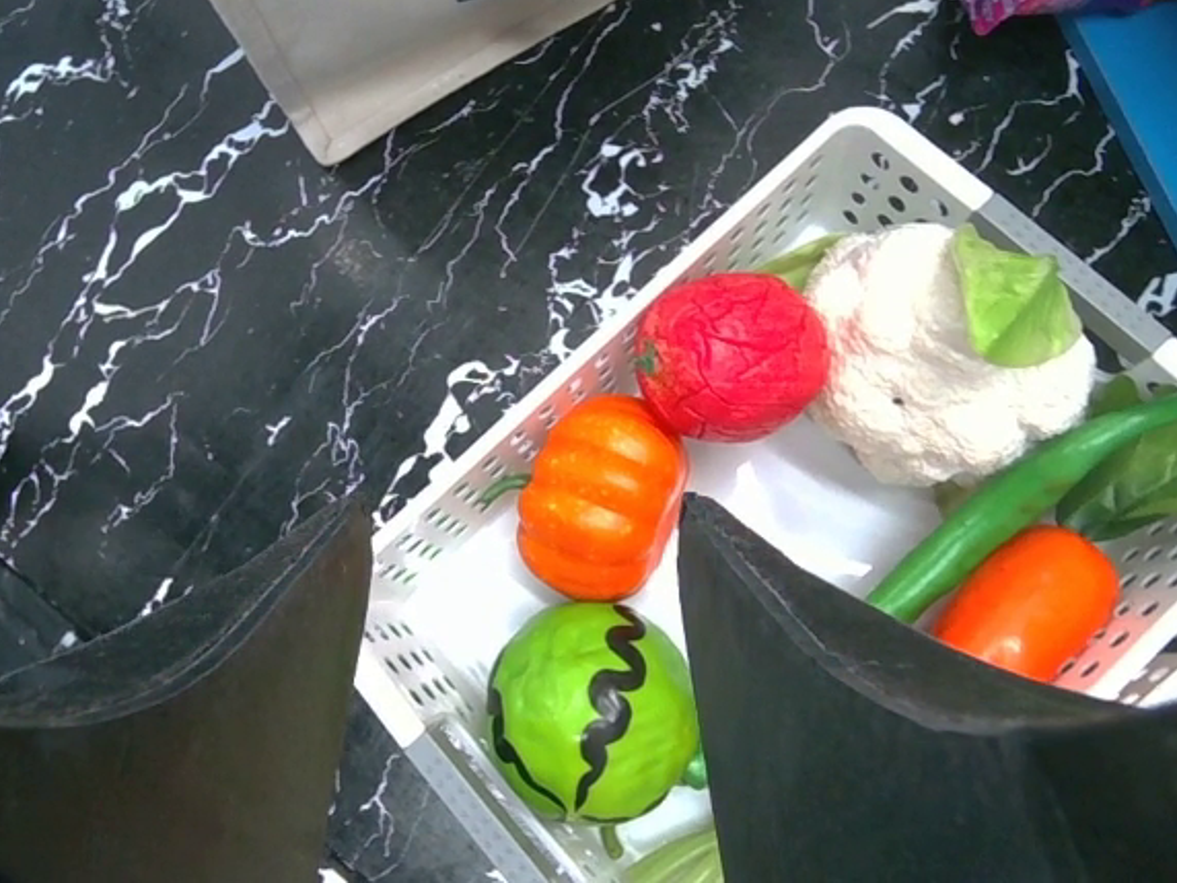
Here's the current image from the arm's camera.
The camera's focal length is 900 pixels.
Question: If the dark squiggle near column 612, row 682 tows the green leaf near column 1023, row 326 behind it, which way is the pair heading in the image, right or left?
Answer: left

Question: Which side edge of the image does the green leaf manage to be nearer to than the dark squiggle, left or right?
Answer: right

